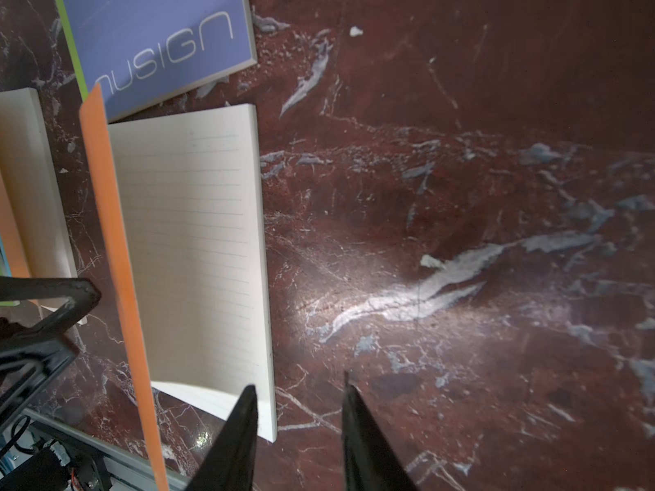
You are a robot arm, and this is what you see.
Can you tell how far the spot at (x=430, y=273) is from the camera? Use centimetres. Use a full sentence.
The estimated depth of the spot at (x=430, y=273) from the camera is 13.6 centimetres.
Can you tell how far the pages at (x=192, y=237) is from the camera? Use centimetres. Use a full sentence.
The estimated depth of the pages at (x=192, y=237) from the camera is 18.4 centimetres.
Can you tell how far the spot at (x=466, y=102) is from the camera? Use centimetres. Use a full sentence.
The estimated depth of the spot at (x=466, y=102) from the camera is 11.4 centimetres.
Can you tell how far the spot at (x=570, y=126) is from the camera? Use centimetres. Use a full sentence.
The estimated depth of the spot at (x=570, y=126) from the camera is 10.7 centimetres.
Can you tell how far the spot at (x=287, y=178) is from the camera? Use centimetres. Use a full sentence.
The estimated depth of the spot at (x=287, y=178) from the camera is 14.9 centimetres.
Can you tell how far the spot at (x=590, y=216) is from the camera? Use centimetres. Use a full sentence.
The estimated depth of the spot at (x=590, y=216) from the camera is 11.2 centimetres.
